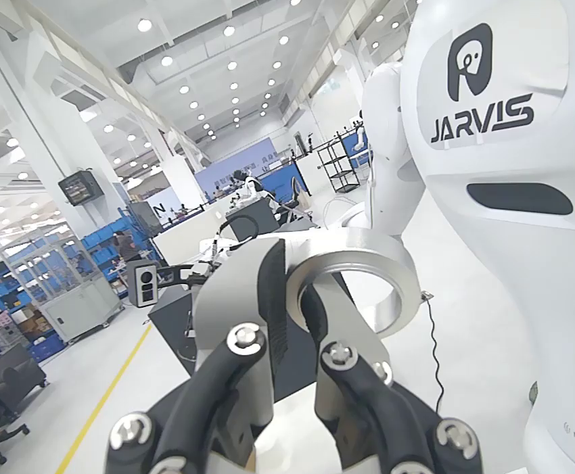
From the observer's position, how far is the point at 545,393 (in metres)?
0.269

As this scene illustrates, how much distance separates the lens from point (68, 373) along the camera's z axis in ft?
13.121

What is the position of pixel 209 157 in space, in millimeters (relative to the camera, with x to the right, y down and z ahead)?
(-1901, -1935, 8117)

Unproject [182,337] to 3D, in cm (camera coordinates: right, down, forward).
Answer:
(-40.9, 39.0, 122.6)

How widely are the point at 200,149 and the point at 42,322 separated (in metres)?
5.053

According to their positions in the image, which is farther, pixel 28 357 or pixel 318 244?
pixel 28 357

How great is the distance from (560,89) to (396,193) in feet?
1.197

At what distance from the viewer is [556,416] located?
0.851 ft

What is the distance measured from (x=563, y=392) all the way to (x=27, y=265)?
22.054 feet

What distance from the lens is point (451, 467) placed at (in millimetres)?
62

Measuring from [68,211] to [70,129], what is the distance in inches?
53.66

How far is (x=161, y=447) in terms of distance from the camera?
0.063 metres

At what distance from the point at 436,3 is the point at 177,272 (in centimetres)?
45.9

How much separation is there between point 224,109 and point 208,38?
149.5cm

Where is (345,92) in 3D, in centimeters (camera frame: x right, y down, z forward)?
(136.2, -339.8, 791.7)

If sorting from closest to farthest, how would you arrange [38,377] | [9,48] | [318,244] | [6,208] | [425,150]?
[318,244]
[425,150]
[38,377]
[9,48]
[6,208]

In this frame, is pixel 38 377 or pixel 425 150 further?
pixel 38 377

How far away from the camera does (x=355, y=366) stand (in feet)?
0.273

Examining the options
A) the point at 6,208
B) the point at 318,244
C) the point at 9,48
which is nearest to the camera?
the point at 318,244

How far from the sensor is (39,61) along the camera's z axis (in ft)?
15.742

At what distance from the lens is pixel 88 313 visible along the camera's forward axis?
212.17 inches

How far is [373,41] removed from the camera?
7.758m

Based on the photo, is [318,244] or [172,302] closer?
[318,244]
